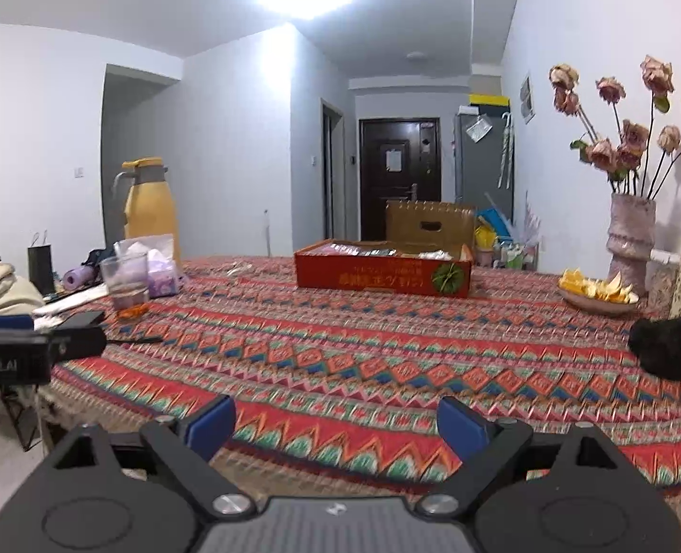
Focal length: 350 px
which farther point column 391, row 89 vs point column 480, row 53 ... point column 391, row 89
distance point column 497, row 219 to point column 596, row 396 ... 8.5ft
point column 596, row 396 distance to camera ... 0.9ft
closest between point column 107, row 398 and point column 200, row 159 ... point column 107, row 398
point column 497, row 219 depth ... 8.5ft
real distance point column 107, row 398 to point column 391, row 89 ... 16.9ft
